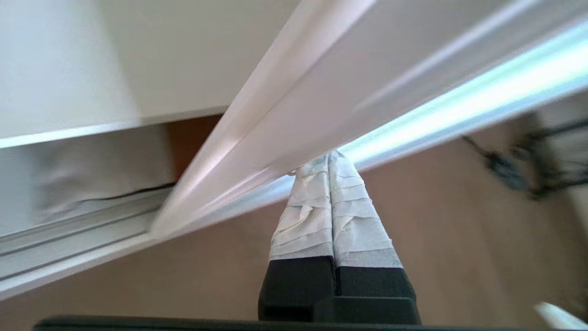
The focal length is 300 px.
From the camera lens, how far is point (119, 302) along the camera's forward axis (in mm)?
682
